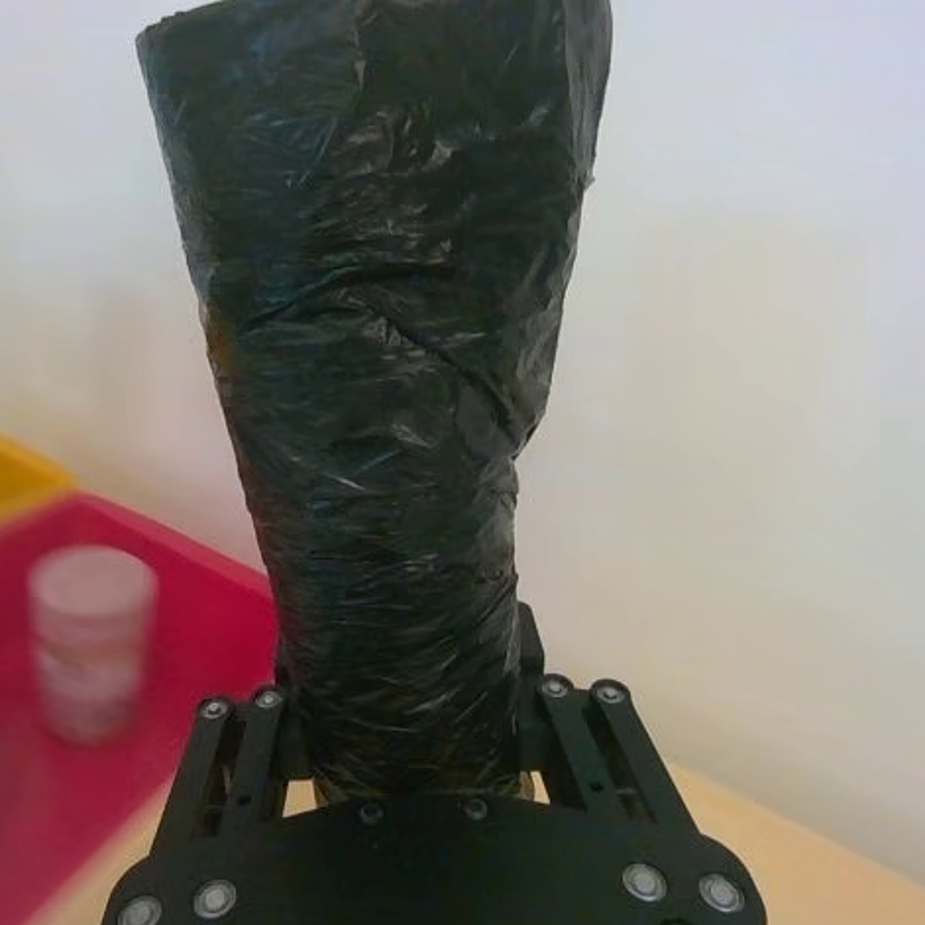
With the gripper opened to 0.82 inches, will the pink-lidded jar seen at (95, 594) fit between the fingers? No
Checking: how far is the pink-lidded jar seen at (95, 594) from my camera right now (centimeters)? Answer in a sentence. From the viewpoint of this photo, the pink-lidded jar seen at (95, 594) is 33.2 centimeters away.
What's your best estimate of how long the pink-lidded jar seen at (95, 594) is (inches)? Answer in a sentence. In the real world, the longest dimension of the pink-lidded jar seen at (95, 594) is about 3.6 inches.
